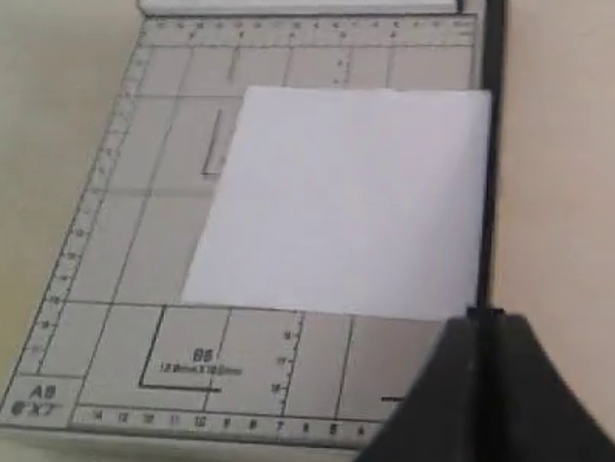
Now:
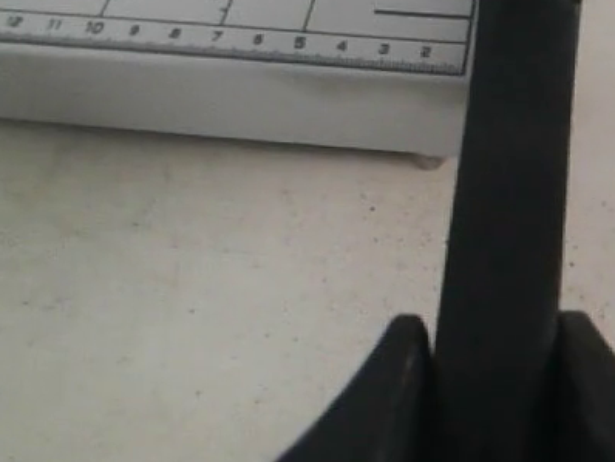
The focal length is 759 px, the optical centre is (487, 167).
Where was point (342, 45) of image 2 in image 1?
[361, 430]
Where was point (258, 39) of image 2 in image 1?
[306, 427]
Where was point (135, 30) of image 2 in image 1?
[226, 422]
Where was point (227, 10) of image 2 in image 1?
[285, 402]
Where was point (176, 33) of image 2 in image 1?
[253, 424]
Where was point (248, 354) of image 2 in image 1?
out of view
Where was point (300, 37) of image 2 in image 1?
[333, 424]
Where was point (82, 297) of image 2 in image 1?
out of view
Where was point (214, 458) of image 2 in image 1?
out of view
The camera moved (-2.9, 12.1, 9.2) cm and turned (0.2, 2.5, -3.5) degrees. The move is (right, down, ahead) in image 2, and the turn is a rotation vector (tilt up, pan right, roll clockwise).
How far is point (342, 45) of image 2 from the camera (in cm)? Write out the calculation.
Match in image 1: (361, 430)
Lens distortion: small
With the camera's turn undone = (361, 430) rotated by (-0.2, -2.5, 3.5) degrees = (310, 426)
Parallax in y = 426 − 45 = 381 px
Pixels from centre = 426 − 167 = 259 px
Depth = (focal length × move down − pixels from centre × move ahead) ÷ parallax = (759 × 12.1 − 259 × 9.2) ÷ 381 = (9183.9 − 2382.8) ÷ 381 = 6801.1 ÷ 381 = 17.9 cm
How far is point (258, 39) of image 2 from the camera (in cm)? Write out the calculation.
Match in image 1: (306, 427)
Lens distortion: small
With the camera's turn undone = (306, 427) rotated by (-0.2, -2.5, 3.5) degrees = (254, 420)
Parallax in y = 420 − 39 = 381 px
Pixels from centre = 420 − 167 = 253 px
Depth = (focal length × move down − pixels from centre × move ahead) ÷ parallax = (759 × 12.1 − 253 × 9.2) ÷ 381 = (9183.9 − 2327.6) ÷ 381 = 6856.3 ÷ 381 = 18.0 cm
